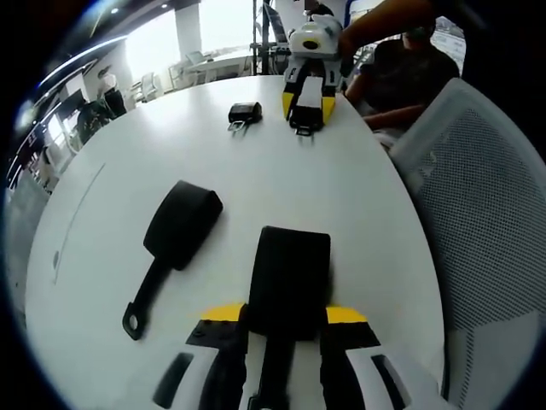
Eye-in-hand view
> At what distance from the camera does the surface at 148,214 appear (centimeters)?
16.7 centimeters
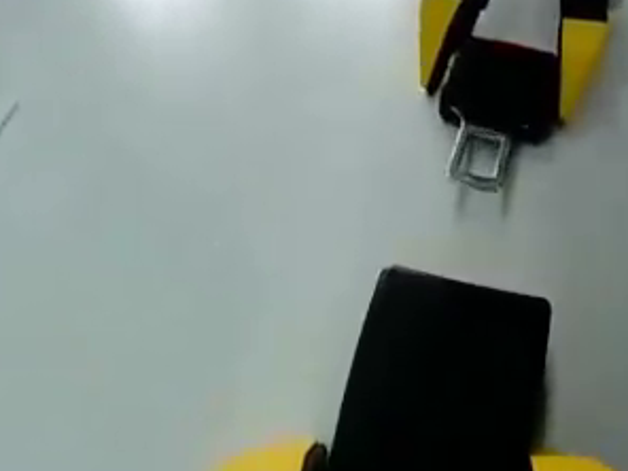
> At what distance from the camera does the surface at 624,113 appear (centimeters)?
17.6 centimeters
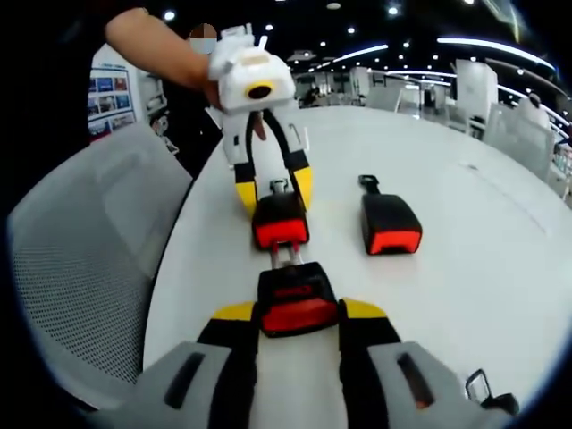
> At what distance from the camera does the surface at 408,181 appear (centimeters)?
24.6 centimeters
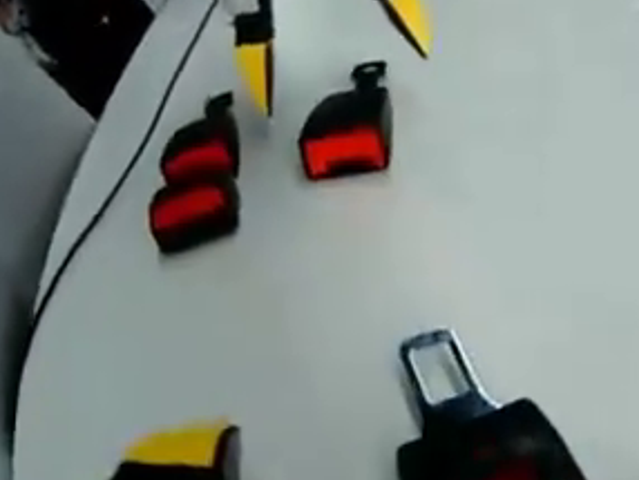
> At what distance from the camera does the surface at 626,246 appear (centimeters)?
17.5 centimeters
